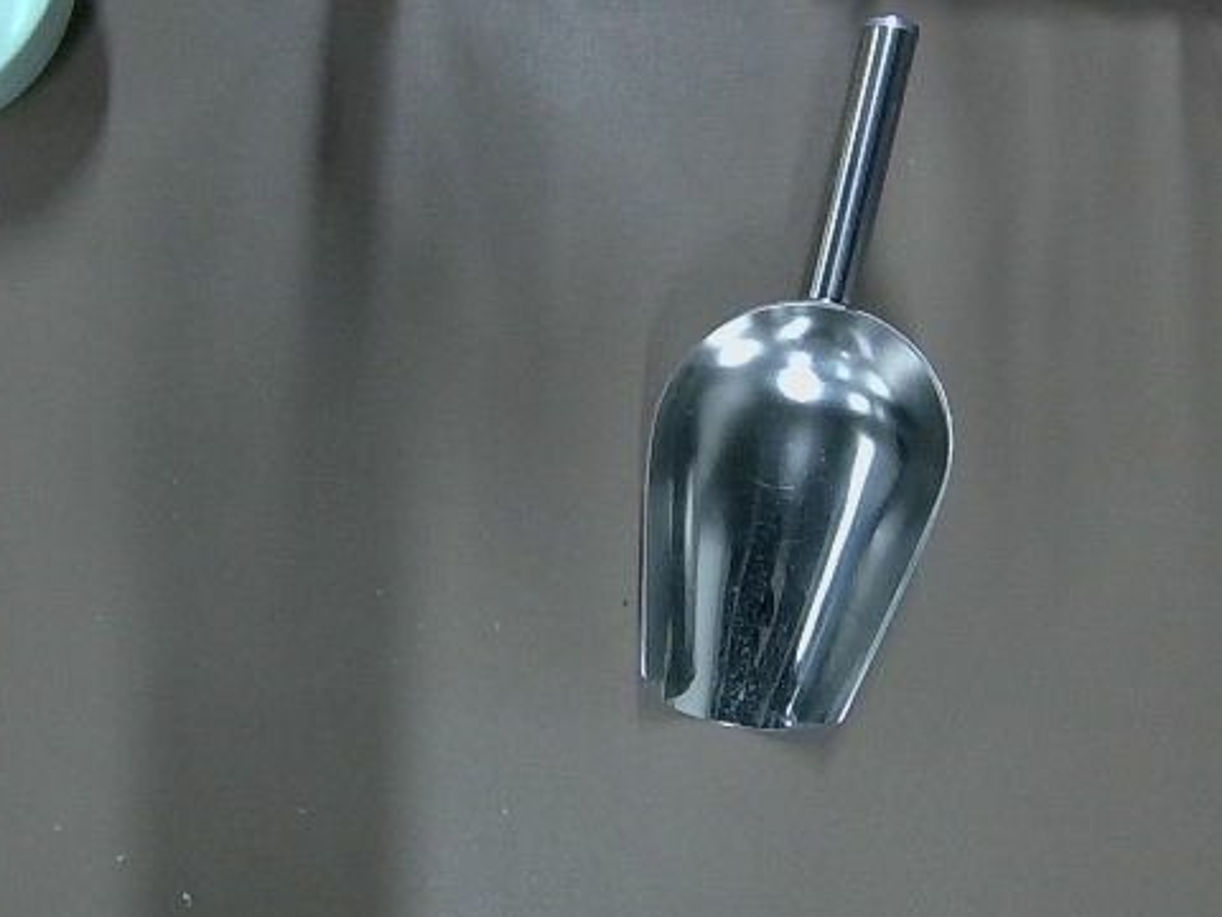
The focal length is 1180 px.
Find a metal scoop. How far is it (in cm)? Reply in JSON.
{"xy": [803, 429], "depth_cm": 38.8}
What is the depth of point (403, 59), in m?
0.433
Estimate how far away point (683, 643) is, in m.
0.402
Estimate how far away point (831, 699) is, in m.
0.398
